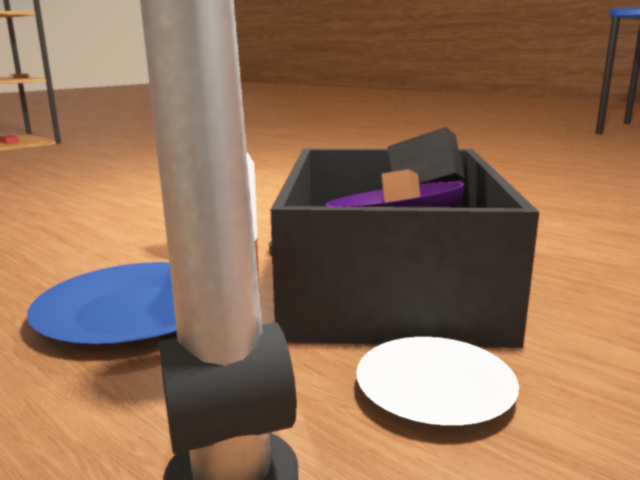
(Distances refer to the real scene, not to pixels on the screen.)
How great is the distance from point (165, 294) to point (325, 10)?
439.7cm

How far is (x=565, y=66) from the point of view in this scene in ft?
11.873

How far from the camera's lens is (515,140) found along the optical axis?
2.138 metres

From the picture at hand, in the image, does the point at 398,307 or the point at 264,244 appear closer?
the point at 398,307

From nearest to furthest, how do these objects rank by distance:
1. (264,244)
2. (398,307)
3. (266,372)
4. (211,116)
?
(211,116) < (266,372) < (398,307) < (264,244)

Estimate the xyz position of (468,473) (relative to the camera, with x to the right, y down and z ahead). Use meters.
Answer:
(0.127, 0.199, 0.490)

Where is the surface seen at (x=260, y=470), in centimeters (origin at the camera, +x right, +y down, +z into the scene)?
(-4.5, 17.3, 43.2)

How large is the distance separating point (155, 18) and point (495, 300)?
485mm

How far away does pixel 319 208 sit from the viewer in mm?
656

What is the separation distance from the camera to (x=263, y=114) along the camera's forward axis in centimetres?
299.9

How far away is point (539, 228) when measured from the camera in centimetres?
113.0

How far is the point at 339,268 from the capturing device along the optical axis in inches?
26.45

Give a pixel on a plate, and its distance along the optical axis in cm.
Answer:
(437, 381), 61.6 cm

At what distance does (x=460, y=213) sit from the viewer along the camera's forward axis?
2.103 feet

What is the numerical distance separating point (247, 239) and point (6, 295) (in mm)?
617

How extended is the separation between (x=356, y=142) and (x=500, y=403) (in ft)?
5.424

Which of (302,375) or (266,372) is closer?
(266,372)

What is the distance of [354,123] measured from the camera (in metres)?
2.631
